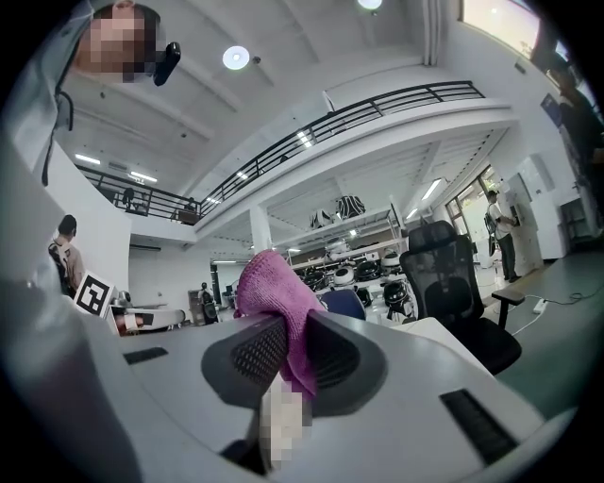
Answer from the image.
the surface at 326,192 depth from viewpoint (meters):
2.99
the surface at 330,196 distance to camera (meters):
3.17
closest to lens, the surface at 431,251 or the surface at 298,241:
surface at 431,251
